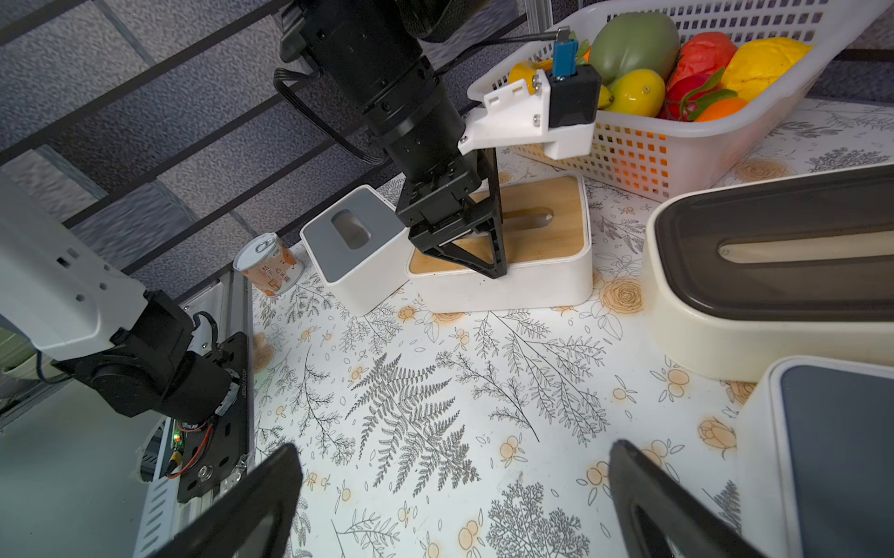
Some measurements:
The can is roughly 9.6 cm across.
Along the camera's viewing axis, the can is 46.8 cm out.
